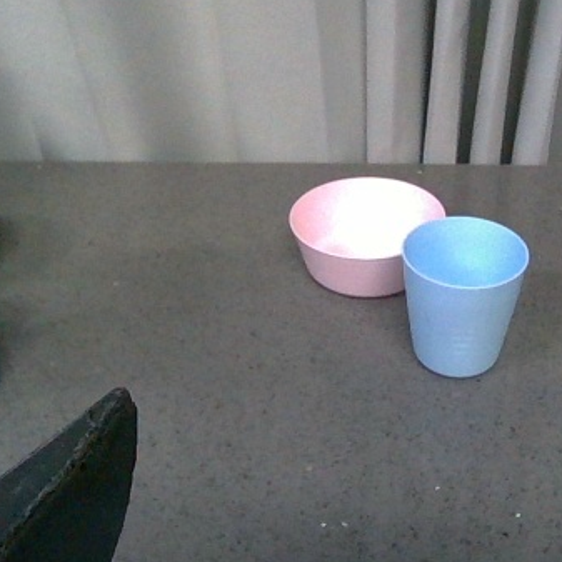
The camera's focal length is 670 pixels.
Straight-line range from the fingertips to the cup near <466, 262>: 35 cm.
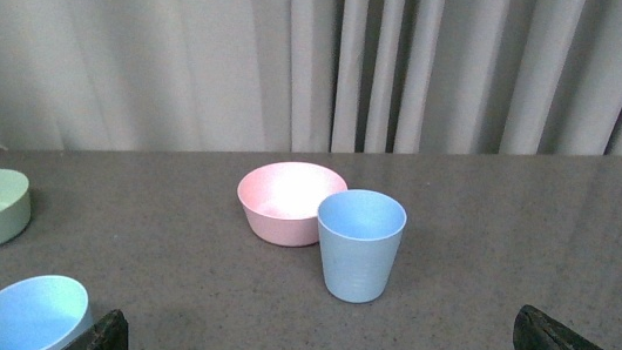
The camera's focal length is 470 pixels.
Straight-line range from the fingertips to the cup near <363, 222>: 35 cm.
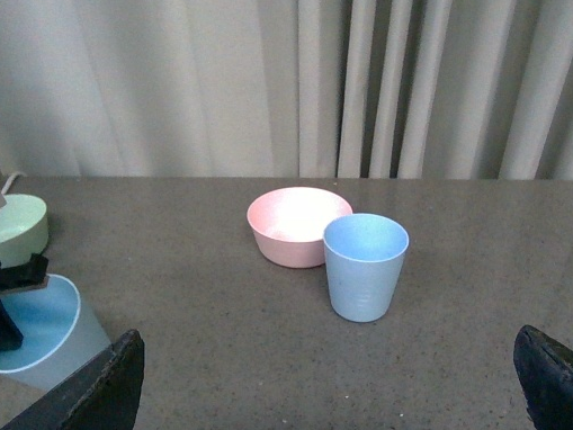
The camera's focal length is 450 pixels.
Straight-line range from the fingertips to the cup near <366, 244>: 35 cm.
